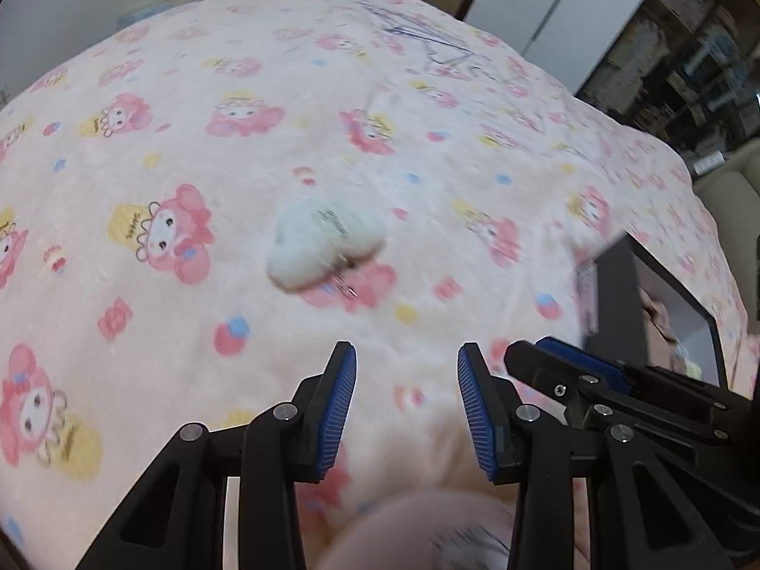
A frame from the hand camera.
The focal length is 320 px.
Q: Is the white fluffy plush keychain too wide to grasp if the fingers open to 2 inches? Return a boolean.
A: True
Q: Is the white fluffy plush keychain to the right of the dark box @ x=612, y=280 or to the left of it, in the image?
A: Left.
